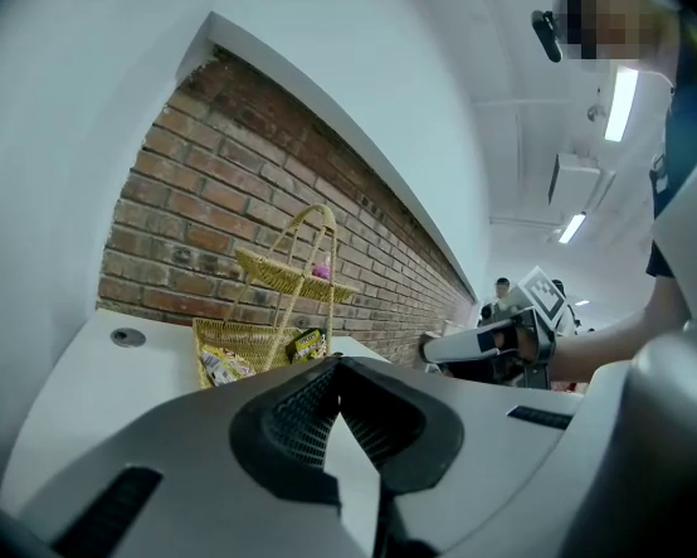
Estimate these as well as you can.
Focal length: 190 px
closest to lens, the point at 205,139 or the point at 483,213: the point at 205,139
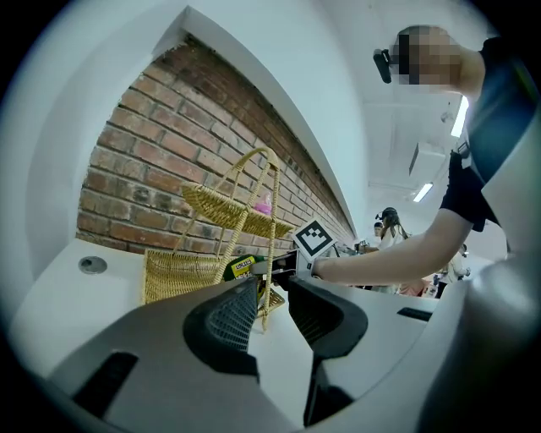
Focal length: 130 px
closest to lens, the point at 201,268 or the point at 308,122: the point at 201,268
